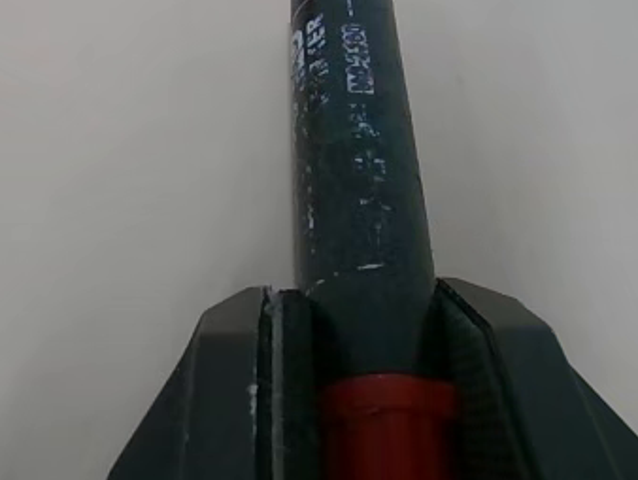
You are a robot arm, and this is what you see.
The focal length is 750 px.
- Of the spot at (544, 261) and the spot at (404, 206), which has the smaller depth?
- The spot at (404, 206).
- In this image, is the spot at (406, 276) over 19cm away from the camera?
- Nope.
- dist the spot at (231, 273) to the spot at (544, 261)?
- 4.9cm.
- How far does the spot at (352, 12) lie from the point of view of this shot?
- 11.8cm.
